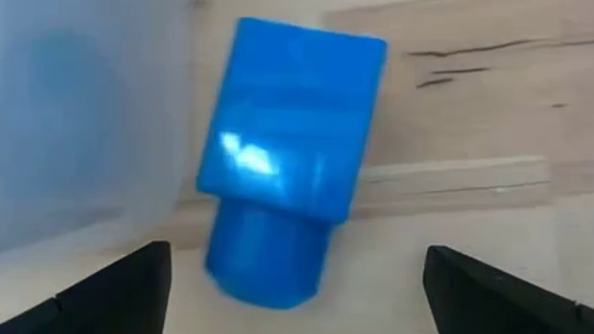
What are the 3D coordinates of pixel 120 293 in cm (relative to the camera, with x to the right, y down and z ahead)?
(-2.9, 2.1, 7.3)

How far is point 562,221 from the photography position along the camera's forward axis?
11.8cm

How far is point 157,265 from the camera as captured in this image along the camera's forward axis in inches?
3.58

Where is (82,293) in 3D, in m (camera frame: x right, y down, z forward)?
(-0.035, 0.021, 0.072)

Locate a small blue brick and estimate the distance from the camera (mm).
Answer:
(292, 160), 94 mm

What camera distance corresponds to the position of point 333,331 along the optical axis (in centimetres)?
11.8

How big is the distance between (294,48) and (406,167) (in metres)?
0.047

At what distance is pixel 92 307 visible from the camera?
0.220 feet

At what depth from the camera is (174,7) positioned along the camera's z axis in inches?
5.39

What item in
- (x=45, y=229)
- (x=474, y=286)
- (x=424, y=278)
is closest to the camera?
(x=474, y=286)

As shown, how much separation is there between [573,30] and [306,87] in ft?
0.255

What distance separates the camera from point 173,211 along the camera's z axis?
0.419 ft

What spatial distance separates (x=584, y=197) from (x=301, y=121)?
0.075m

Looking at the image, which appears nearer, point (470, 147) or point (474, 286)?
point (474, 286)

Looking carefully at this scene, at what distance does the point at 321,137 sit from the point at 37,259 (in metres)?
0.096

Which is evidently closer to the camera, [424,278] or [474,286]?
[474,286]

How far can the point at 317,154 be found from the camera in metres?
0.094

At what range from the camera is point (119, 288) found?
7.5 centimetres
